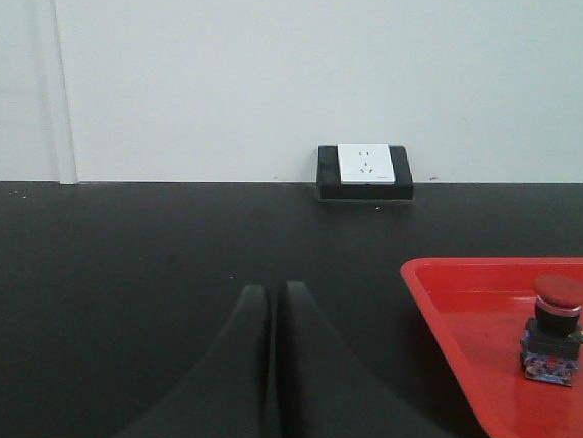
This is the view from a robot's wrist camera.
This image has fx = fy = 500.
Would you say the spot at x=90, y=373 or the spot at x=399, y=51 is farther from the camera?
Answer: spot at x=399, y=51
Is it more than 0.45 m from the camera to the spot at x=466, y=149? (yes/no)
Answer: yes
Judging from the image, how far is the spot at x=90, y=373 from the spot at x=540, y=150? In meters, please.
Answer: 0.793
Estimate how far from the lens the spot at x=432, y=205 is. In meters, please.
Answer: 0.786
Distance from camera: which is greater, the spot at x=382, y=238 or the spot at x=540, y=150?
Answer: spot at x=540, y=150
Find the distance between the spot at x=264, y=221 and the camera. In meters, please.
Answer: 0.718
